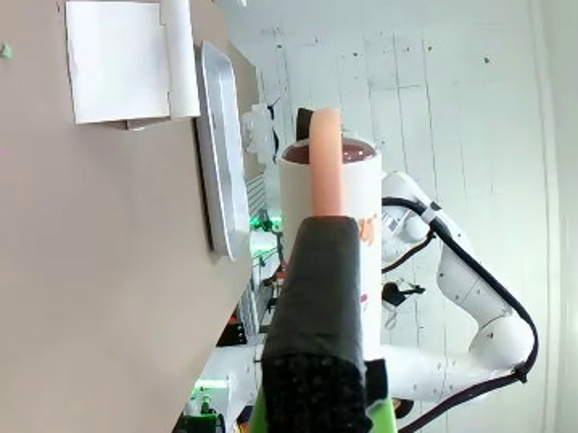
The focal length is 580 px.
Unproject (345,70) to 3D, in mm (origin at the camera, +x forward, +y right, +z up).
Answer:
(3955, 394, 1017)

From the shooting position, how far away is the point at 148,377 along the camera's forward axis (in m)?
0.563

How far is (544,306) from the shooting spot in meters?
4.053

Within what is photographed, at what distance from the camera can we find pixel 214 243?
92.1 centimetres

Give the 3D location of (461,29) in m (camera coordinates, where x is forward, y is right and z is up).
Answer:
(3.840, 1.214, 1.309)

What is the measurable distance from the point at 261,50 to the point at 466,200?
179.0cm

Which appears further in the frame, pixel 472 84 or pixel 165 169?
pixel 472 84

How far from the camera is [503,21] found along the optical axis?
3798mm

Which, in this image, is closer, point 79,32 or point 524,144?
point 79,32

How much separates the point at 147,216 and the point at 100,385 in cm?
22.0

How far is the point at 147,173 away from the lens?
0.631 metres

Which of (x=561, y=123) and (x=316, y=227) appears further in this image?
(x=561, y=123)

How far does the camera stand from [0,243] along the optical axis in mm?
322

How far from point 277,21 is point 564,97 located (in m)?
2.039

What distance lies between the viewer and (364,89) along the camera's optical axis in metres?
3.965

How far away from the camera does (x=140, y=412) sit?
1.729 feet

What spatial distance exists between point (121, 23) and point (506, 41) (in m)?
3.905

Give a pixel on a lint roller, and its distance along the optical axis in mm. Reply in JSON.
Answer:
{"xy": [316, 306], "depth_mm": 117}
